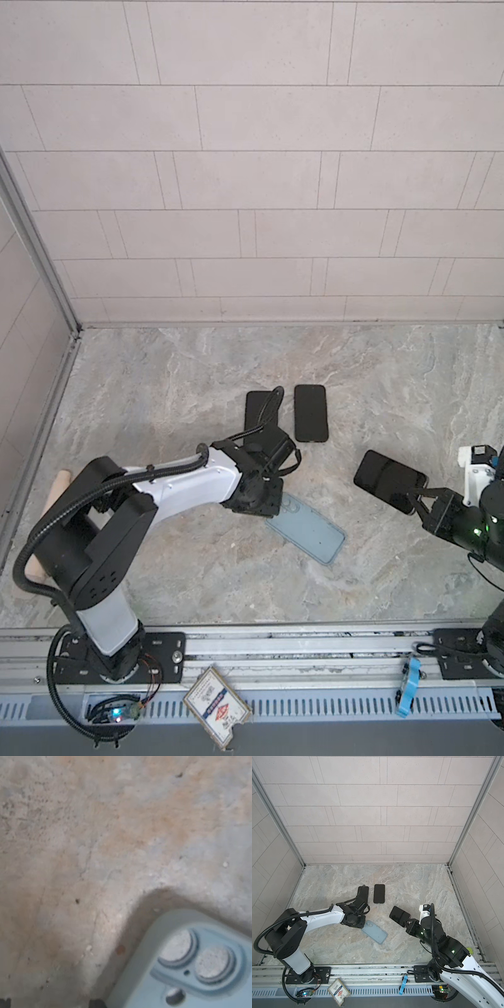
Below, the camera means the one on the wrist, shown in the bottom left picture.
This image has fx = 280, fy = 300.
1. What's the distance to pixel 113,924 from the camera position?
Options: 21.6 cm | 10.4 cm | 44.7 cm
10.4 cm
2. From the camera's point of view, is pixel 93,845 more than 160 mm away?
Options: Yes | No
No
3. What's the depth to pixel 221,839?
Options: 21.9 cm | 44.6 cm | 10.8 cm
10.8 cm
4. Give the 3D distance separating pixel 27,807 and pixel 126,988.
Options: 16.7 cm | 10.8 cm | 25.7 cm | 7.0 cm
7.0 cm
